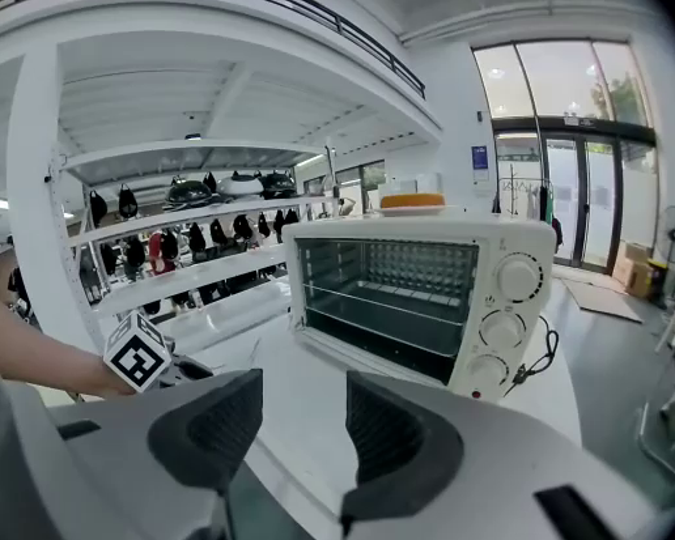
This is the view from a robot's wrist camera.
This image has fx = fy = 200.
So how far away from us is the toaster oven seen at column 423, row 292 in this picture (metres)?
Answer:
0.49m
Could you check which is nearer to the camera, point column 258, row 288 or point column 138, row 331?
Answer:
Point column 138, row 331
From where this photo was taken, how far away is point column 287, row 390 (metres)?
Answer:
0.31m
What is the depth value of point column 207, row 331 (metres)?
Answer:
1.13m
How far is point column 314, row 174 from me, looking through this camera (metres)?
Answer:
5.46m
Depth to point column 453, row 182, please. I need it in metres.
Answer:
3.51m
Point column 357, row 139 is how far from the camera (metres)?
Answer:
3.85m
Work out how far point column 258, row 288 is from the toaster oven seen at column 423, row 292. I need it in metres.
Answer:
1.70m
